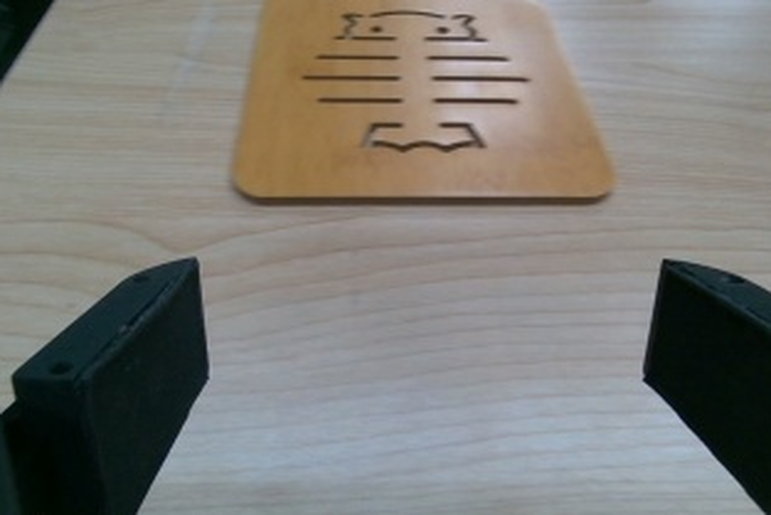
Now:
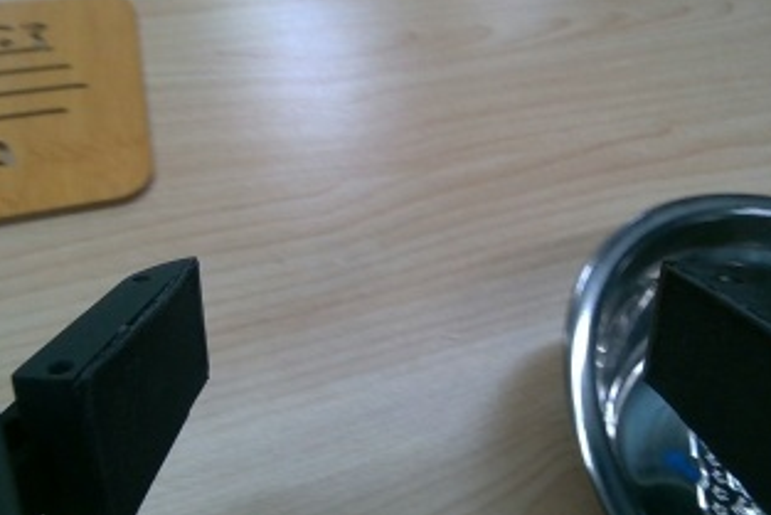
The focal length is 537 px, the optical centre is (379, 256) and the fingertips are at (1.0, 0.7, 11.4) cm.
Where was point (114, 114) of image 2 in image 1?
[562, 113]
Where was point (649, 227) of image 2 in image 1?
out of view
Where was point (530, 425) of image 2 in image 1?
out of view
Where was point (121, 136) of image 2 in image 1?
[576, 136]
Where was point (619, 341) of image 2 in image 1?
out of view
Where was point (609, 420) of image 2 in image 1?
out of view
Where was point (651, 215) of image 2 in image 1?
out of view
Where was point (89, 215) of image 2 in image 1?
[561, 209]
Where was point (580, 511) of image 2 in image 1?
out of view
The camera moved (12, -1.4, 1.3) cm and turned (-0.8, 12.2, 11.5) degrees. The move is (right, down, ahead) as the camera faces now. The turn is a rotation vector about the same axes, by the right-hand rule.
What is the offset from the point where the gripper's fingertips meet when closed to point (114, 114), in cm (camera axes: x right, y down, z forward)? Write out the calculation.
Same point in image 1: (562, 113)
Lens distortion: small
With the camera's turn undone = (562, 113) rotated by (0.8, -12.2, -11.5) degrees = (411, 90)
Disparity in x = 411 - 114 = 297 px
Pixels from centre = 411 - 379 = 32 px
Depth = (focal length * move right - pixels from centre * move ahead) / disparity = (537 * 12 - 32 * 1.3) / 297 = (6444 - 41.6) / 297 = 6402.4 / 297 = 21.6 cm
Right of the camera = (x - centre x) * depth / focal length = (114 - 379) * 21.6 / 537 = -10.7 cm
Down from the camera = (y - centre y) * depth / focal length = (114 - 256) * 21.6 / 537 = -5.7 cm
Offset = (right, down, depth) - fingertips = (-10.7, -5.7, 21.6) - (1.0, 0.7, 11.4) = (-11.7, -6.4, 10.2) cm
Between the fingers? no
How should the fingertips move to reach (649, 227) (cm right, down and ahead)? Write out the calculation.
Same point in image 1: out of view, so can't triangulate
Depth by eye ~ 14.3 cm
Right of the camera = (x - centre x) * depth / focal length = (649 - 379) * 14.3 / 537 = 7.2 cm
Down from the camera = (y - centre y) * depth / focal length = (227 - 256) * 14.3 / 537 = -0.8 cm
Offset = (right, down, depth) - fingertips = (7.2, -0.8, 14.3) - (1.0, 0.7, 11.4) = (6.2, -1.5, 2.9) cm
Between the fingers? no
